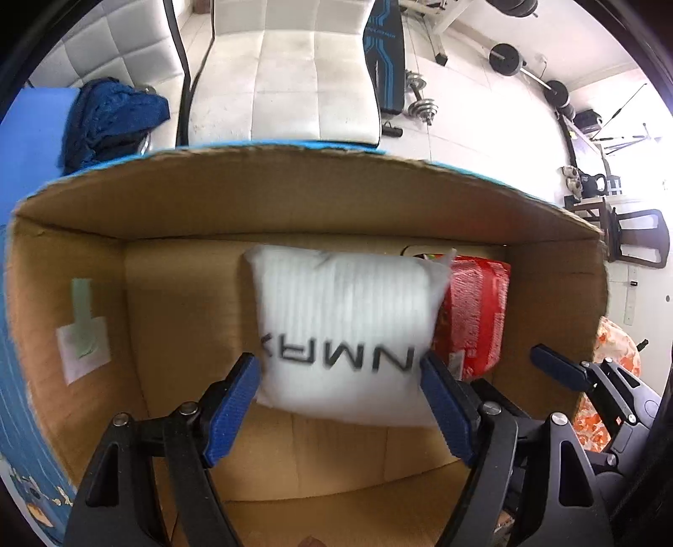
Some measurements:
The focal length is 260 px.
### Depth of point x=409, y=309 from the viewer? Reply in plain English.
From where the picture was taken, point x=409, y=309 is about 0.130 meters away.

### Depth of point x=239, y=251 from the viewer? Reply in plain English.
From where the picture was taken, point x=239, y=251 is about 0.158 meters away.

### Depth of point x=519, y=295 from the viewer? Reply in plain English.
From where the picture was taken, point x=519, y=295 is about 0.194 meters away.

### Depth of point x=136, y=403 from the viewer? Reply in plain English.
From where the picture was taken, point x=136, y=403 is about 0.130 meters away.

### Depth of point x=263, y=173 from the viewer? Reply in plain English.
From where the picture was taken, point x=263, y=173 is about 0.073 meters away.

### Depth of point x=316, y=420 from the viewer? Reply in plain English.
From where the picture was taken, point x=316, y=420 is about 0.183 meters away.

